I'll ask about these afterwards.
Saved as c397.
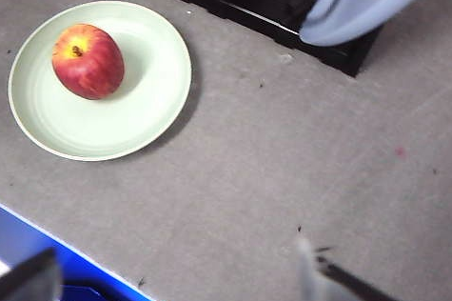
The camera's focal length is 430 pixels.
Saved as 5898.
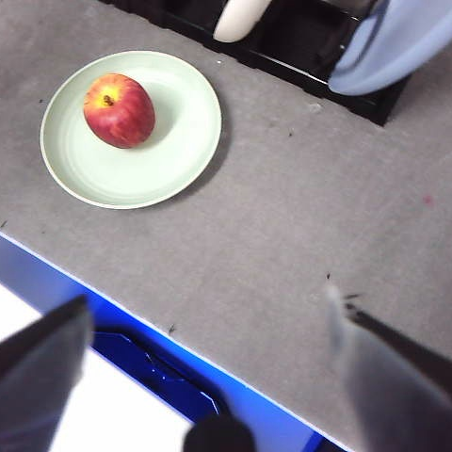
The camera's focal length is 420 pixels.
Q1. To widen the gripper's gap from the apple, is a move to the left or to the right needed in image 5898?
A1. Right

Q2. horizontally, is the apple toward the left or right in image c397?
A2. Left

